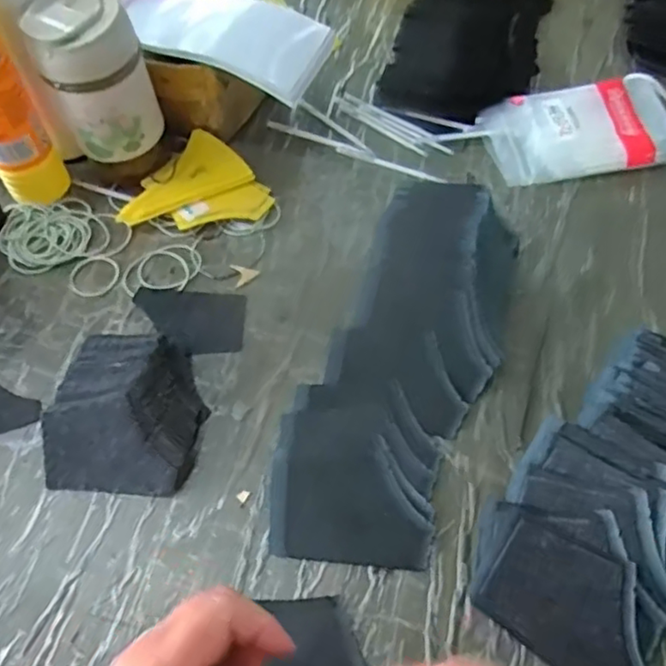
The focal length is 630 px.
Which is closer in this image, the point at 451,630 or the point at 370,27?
the point at 451,630

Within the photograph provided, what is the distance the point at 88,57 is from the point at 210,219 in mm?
156

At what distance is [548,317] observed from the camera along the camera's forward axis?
49.8 centimetres

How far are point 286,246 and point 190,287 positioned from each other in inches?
3.53

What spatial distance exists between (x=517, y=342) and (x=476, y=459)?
10.4 centimetres

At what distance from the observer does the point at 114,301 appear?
20.46 inches

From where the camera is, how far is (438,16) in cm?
68.5

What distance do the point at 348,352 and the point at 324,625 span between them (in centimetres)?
19.3

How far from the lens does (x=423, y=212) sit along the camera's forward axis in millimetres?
500

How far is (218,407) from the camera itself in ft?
1.524

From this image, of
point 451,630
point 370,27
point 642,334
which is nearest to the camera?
point 451,630

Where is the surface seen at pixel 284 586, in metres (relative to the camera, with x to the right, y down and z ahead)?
(-0.030, 0.159, 0.395)

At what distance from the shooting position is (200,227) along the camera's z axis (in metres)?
0.560

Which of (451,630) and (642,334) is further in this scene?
(642,334)

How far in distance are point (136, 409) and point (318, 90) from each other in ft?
1.314

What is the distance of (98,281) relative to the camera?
532 mm

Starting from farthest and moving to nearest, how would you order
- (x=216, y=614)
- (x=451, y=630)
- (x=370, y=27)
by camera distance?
(x=370, y=27)
(x=451, y=630)
(x=216, y=614)

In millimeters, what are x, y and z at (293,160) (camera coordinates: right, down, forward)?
(-38, -165, 606)

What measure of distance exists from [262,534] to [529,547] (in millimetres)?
168

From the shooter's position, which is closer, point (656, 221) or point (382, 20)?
point (656, 221)

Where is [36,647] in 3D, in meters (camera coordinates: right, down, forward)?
(-0.178, 0.189, 0.378)

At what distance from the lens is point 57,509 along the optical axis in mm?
427

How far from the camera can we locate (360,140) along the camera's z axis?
0.620 metres
